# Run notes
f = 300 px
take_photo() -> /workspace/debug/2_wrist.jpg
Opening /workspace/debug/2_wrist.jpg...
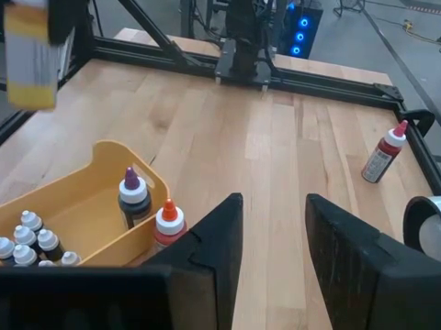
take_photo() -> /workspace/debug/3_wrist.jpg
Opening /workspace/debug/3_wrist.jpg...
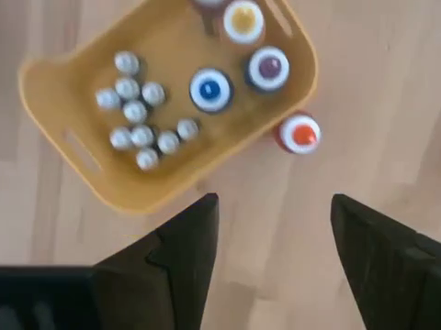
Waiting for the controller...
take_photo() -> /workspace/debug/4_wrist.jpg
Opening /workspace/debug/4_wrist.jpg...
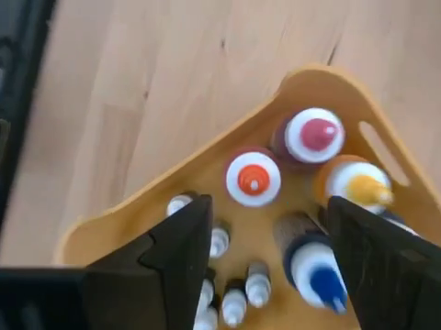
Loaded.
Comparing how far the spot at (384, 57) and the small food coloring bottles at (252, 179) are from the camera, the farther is the spot at (384, 57).
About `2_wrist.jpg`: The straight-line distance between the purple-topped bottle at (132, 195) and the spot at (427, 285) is 30.5 cm.
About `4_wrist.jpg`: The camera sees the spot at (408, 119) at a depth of 22.4 cm.
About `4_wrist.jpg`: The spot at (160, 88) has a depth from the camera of 24.5 cm.
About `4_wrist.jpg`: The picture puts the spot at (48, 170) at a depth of 25.6 cm.
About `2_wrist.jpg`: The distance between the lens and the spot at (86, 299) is 3.7 cm.
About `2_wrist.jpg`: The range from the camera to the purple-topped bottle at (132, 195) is 32.0 cm.
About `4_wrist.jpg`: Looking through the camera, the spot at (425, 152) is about 22.3 cm away.
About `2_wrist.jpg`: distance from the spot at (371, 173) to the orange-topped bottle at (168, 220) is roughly 36.7 cm
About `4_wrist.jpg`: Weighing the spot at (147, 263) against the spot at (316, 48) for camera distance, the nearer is the spot at (147, 263).
